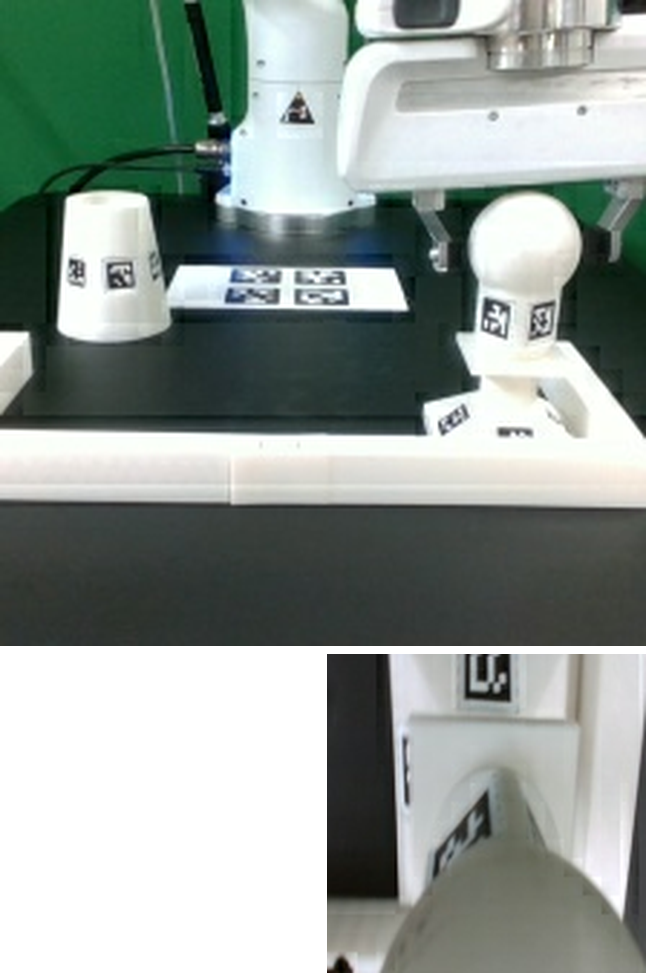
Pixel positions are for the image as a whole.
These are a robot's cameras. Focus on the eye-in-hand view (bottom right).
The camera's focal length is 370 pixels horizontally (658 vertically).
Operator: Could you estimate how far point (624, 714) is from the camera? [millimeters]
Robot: approximately 152 mm
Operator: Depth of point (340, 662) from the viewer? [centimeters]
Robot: approximately 17.2 cm
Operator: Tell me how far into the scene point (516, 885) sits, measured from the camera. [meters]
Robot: approximately 0.061 m
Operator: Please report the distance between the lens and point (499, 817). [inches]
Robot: approximately 3.8 in
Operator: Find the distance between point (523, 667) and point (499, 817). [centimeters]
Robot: approximately 7.3 cm
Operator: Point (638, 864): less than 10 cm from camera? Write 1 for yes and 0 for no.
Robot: 0
